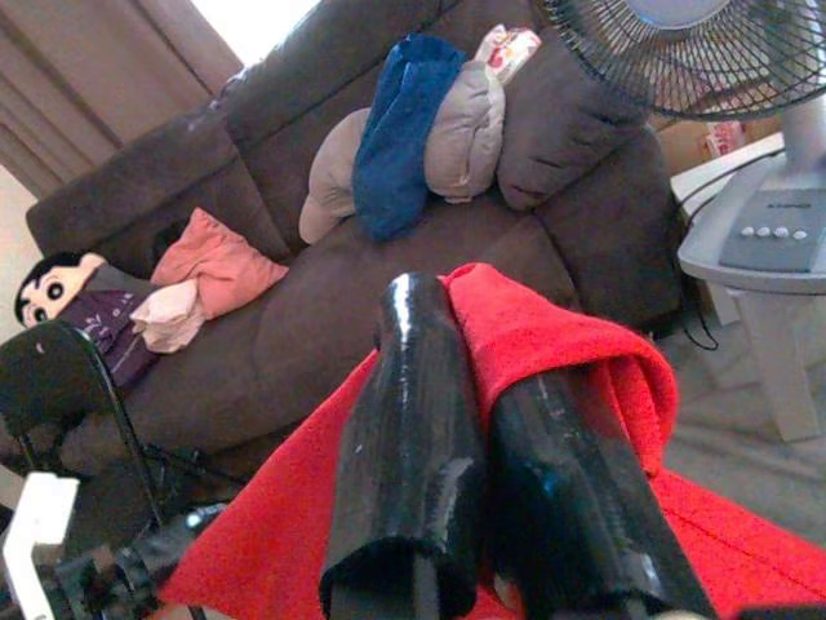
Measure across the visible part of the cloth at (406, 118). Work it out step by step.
Physical span ≈ 43.1 cm
Opposite edges: (374, 239), (429, 36)
Apparent span = √((429 - 374)² + (239 - 36)²) = 210 px
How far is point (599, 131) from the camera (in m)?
0.81
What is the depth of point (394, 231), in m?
1.07
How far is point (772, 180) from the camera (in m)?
0.68
